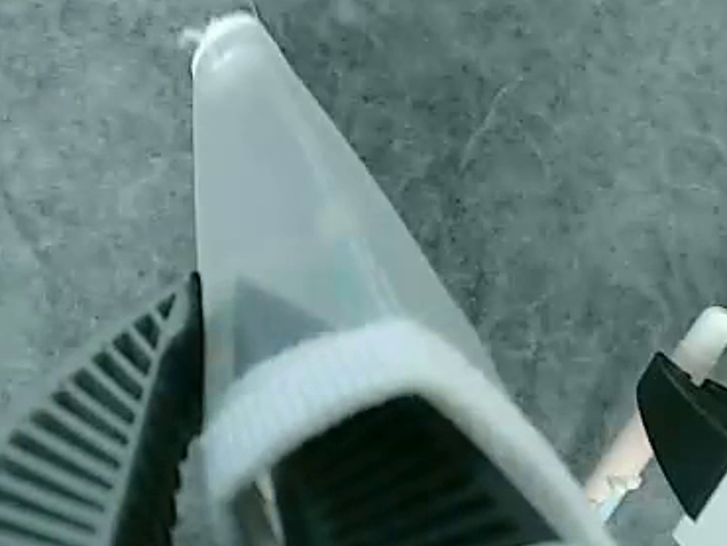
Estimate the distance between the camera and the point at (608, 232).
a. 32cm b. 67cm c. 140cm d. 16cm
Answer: a
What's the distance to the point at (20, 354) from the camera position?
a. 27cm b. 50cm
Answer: a
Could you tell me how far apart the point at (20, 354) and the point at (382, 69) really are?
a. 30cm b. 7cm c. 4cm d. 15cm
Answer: d
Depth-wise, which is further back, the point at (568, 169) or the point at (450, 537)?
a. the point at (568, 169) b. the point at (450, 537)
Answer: a
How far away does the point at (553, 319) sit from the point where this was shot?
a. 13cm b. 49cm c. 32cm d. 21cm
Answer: c
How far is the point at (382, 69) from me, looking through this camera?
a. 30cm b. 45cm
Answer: a
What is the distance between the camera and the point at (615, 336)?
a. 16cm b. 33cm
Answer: b
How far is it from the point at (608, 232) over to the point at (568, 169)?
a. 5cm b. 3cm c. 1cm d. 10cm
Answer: b
